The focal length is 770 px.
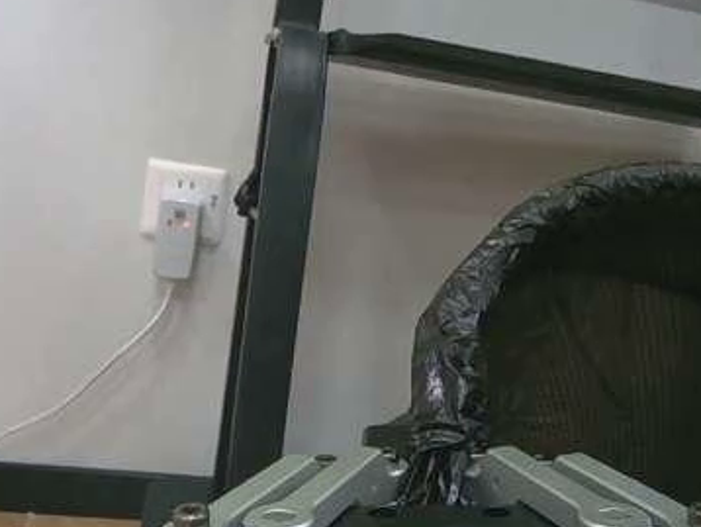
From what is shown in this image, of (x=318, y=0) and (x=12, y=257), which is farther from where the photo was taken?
(x=12, y=257)

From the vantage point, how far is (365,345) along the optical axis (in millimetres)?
915

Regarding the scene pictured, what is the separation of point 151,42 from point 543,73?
43.9cm

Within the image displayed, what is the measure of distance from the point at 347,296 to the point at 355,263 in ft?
0.134

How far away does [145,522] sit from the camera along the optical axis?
2.588 feet

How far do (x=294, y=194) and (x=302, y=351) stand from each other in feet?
1.155

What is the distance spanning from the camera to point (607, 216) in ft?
0.799

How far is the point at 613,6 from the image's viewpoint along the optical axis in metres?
0.853

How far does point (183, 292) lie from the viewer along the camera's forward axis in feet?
2.876

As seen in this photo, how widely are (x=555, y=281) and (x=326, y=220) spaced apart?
622 millimetres

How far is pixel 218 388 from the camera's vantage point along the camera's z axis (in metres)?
0.912

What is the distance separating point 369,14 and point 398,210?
0.714 feet

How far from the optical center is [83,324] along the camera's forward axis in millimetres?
875

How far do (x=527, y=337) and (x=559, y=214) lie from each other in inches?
2.02

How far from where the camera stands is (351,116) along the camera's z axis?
2.782 feet

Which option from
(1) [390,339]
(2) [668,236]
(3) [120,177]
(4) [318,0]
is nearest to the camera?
(2) [668,236]

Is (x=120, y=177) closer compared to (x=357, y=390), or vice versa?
(x=120, y=177)

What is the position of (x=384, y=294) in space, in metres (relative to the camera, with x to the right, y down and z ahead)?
(0.041, 0.037, 0.903)

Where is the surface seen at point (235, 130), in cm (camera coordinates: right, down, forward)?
(-12.3, -14.5, 84.2)

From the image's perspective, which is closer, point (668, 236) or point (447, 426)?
point (447, 426)

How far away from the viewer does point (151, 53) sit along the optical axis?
2.668 feet

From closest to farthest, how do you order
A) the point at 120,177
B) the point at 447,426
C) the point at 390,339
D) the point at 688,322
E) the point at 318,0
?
the point at 447,426 < the point at 688,322 < the point at 318,0 < the point at 120,177 < the point at 390,339

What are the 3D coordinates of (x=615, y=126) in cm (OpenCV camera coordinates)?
(31.1, -16.0, 88.4)
